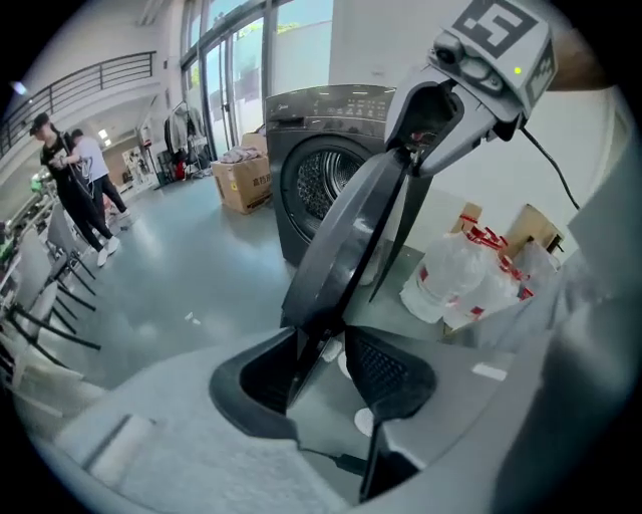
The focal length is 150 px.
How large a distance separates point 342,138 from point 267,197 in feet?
4.28

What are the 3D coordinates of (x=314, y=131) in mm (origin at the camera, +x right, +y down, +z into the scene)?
(-23, -395, 398)

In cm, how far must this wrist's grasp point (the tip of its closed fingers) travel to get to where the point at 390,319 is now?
72.0

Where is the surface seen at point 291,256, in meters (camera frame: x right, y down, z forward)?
(-0.179, 0.001, 0.885)

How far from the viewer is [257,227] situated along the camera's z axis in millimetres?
1236

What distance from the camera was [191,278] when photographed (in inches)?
32.00

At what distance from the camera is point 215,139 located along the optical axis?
210.7cm

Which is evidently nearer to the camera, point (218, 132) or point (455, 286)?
point (455, 286)

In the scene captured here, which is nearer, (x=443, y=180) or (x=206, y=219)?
(x=443, y=180)

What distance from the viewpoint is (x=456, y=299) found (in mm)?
536

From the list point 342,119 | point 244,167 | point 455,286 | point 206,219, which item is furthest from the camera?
point 206,219

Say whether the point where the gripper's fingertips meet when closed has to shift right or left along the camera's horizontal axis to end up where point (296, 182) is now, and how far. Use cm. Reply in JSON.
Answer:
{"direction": "left", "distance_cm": 11.5}

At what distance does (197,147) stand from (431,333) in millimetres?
4083

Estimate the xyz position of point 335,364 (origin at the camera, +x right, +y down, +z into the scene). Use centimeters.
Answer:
(5.6, 44.2, 53.9)

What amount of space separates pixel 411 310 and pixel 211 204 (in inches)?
86.52

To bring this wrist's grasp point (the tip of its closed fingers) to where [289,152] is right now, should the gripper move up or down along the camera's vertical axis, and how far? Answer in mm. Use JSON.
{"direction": "up", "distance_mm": 439}

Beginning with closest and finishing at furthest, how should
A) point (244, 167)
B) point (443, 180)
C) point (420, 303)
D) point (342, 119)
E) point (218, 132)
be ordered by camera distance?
point (342, 119), point (420, 303), point (443, 180), point (244, 167), point (218, 132)

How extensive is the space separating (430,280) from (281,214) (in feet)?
2.49

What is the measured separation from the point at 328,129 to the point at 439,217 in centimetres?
101.7

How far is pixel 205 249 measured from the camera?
101.5 centimetres

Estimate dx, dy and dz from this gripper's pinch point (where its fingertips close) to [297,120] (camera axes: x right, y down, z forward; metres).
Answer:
(-0.088, -0.497, 0.286)

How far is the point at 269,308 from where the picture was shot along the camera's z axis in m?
0.73

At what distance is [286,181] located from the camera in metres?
0.59

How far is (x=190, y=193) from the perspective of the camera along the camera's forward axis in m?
1.87

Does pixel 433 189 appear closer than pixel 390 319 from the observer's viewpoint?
No

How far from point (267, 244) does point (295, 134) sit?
2.619 feet

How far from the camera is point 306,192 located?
0.63m
